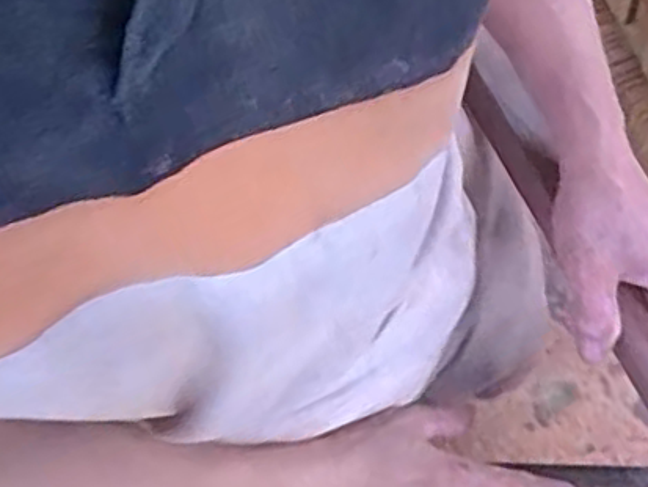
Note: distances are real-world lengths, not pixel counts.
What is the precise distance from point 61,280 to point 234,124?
0.229 ft

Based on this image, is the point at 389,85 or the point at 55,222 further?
the point at 389,85

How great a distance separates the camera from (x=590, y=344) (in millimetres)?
531

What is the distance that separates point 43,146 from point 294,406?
0.805 ft

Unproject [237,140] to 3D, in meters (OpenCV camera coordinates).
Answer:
(-0.027, -0.033, 0.284)

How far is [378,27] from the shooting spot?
0.943 ft

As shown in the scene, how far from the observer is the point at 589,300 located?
51.3cm

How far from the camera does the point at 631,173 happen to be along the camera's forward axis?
504 mm

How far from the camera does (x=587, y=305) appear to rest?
0.52 meters

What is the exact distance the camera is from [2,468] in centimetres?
38.7

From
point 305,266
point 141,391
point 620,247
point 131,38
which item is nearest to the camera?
point 131,38

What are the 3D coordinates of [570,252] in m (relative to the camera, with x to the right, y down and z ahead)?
(0.143, 0.005, 0.512)

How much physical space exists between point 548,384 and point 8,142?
115.8 centimetres

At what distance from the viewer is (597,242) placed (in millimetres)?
501

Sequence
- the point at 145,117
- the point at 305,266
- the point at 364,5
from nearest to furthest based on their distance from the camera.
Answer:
1. the point at 145,117
2. the point at 364,5
3. the point at 305,266

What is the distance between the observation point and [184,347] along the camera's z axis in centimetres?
36.5

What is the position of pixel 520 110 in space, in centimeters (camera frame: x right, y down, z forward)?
(12.5, -8.4, 55.9)

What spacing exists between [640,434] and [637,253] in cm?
83.4

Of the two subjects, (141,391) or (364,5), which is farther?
(141,391)

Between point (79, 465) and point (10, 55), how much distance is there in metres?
0.24

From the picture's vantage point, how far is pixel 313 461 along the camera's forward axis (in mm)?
542

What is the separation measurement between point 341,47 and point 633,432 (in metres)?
1.10

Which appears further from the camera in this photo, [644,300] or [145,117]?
[644,300]
